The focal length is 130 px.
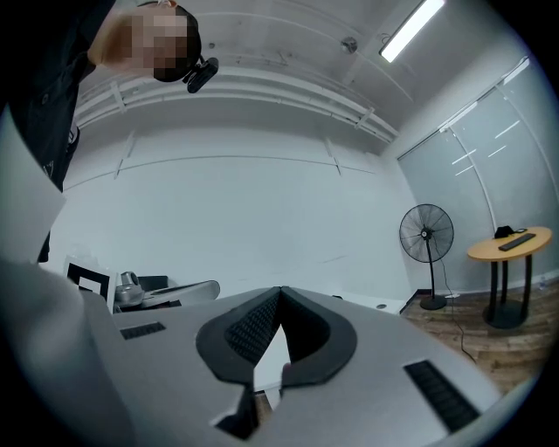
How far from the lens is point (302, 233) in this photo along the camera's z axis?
115.5 cm

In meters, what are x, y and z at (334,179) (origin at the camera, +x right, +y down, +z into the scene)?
(0.650, -0.505, 1.473)

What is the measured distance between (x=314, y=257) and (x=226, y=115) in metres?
1.964

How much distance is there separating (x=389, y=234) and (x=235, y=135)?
7.594ft

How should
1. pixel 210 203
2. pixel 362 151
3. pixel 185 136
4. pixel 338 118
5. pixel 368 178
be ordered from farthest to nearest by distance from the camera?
pixel 362 151, pixel 368 178, pixel 338 118, pixel 185 136, pixel 210 203

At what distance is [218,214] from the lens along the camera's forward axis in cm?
100.4

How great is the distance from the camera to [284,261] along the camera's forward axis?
3.414ft

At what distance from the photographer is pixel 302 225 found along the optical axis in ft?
3.862

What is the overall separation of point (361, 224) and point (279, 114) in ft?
6.133

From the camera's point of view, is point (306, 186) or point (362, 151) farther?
point (362, 151)

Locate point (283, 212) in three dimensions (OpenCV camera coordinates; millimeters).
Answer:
(34, -80, 1163)

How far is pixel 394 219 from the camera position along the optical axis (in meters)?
1.644

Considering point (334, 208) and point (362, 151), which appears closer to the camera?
point (334, 208)

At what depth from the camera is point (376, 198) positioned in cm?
162.8

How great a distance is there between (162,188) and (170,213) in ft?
0.912

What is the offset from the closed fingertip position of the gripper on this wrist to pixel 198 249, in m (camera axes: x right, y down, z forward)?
(-0.598, 0.154, 0.784)

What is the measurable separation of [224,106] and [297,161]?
4.473 feet

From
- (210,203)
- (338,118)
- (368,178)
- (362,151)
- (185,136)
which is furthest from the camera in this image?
(362,151)

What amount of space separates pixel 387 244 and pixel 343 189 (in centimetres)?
94.9

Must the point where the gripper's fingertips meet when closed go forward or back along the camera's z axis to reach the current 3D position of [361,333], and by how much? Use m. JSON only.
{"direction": "back", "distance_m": 0.060}

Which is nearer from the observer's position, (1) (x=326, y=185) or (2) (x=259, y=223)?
(2) (x=259, y=223)

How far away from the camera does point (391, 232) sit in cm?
154.1

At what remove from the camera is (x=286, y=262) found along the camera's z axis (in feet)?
3.425

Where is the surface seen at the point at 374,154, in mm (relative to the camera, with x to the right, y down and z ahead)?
(1821, -1302, 2063)

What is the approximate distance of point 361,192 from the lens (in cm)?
155.7

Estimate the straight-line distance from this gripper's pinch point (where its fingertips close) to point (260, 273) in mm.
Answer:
935

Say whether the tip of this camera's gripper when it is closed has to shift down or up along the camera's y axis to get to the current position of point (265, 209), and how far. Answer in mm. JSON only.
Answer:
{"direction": "up", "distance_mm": 153}
